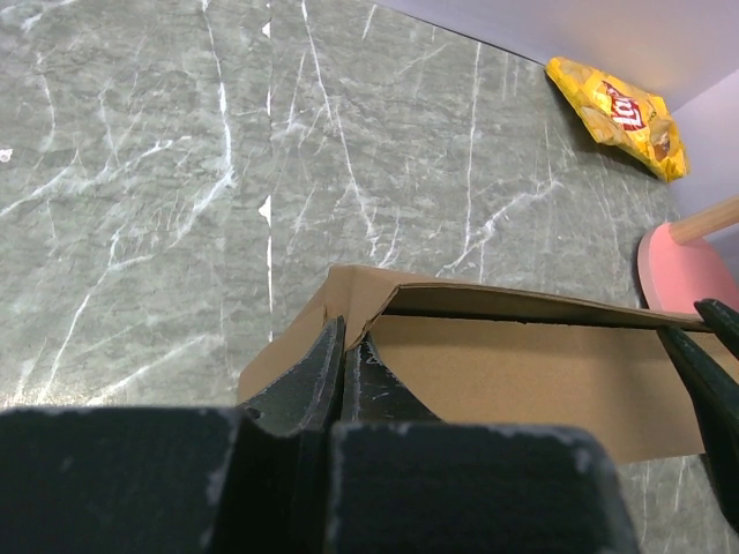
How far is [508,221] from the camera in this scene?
1.602ft

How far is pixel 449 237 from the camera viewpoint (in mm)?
443

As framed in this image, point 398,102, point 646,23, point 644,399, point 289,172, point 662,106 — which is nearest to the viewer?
point 644,399

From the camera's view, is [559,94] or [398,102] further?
[559,94]

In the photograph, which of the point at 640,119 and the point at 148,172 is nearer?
the point at 148,172

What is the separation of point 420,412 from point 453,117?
0.481m

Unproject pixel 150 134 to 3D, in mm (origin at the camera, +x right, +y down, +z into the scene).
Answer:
(-169, -113, 348)

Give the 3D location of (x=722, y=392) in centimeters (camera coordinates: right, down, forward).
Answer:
(11.4, 3.6, 14.4)

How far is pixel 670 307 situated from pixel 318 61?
1.553ft

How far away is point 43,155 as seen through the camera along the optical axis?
0.310 m

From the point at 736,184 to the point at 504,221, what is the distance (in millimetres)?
393

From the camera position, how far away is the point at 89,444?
33 millimetres

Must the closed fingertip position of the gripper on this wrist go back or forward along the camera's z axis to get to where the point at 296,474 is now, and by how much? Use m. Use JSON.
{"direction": "back", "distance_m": 0.099}

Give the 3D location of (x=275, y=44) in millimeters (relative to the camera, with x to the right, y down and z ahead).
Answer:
(-89, -227, 432)

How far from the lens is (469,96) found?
0.531 metres

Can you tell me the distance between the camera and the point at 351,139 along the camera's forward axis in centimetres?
43.2

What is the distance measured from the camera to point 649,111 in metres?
0.608

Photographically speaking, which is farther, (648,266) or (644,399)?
(648,266)

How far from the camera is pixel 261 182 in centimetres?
37.6

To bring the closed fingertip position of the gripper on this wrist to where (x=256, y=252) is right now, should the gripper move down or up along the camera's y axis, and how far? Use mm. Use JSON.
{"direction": "up", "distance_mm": 39}

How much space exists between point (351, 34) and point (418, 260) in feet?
0.857

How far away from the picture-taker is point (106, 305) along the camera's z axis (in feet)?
0.972

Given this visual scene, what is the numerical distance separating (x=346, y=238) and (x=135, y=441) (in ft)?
1.192

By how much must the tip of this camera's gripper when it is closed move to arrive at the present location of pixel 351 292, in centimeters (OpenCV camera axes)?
(0.1, -1.4, 0.0)

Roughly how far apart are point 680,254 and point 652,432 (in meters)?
0.449

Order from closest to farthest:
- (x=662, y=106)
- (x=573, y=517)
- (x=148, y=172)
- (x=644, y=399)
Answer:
(x=573, y=517), (x=644, y=399), (x=148, y=172), (x=662, y=106)

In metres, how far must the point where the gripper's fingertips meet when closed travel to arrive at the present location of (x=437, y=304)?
0.041
